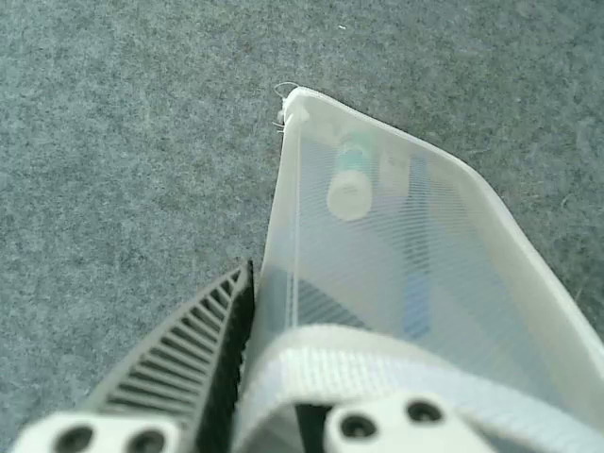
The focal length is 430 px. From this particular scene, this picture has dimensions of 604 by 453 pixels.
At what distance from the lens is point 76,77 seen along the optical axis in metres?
0.260

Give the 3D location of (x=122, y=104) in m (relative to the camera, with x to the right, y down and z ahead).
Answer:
(-0.109, -0.076, 0.260)

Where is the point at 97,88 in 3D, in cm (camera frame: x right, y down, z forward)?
(-12.4, -8.6, 26.0)

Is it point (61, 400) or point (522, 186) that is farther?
point (522, 186)

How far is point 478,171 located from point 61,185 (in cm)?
25.8

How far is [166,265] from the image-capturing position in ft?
0.817

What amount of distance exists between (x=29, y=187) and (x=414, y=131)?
0.235 meters

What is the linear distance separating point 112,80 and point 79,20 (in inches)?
1.75

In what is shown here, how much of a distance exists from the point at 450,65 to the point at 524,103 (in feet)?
0.186

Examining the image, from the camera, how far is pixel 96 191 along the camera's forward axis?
0.251m

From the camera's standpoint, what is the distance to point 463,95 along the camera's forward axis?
285 mm

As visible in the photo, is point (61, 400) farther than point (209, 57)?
No

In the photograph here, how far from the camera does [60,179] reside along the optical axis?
0.819 ft

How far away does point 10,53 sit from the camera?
0.843 feet

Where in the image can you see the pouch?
(396,245)

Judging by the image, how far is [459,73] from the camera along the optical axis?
286mm

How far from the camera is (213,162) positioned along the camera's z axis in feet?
0.849
